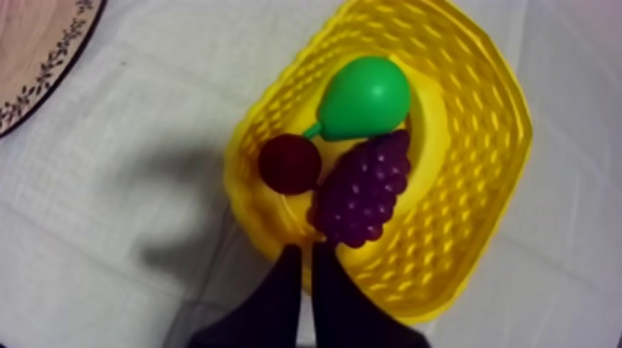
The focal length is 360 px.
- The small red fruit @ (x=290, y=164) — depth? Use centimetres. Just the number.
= 25.5
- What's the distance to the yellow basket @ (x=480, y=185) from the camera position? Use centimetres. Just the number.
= 27.0
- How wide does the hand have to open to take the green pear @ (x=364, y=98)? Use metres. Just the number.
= 0.070
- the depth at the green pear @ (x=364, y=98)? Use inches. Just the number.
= 10.1
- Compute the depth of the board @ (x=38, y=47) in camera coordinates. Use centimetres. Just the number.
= 23.0
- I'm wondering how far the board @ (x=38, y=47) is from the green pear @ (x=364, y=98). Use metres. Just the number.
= 0.288
